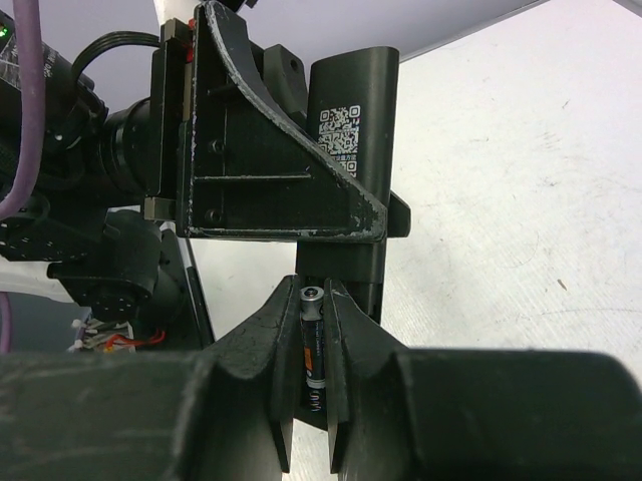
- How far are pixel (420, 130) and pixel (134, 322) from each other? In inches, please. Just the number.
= 16
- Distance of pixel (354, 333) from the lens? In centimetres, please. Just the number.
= 9
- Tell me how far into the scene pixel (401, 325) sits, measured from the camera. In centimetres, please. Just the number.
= 39
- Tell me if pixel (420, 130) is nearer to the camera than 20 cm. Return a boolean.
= False
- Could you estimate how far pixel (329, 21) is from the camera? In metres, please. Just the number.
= 0.56
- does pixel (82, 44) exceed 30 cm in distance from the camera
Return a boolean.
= True
